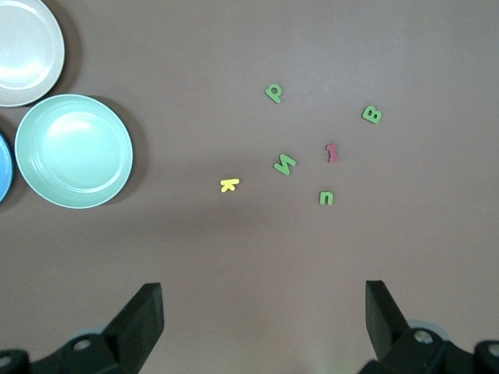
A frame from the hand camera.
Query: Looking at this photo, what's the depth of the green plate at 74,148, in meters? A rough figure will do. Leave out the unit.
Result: 0.61
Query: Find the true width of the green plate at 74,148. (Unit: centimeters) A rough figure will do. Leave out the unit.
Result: 19
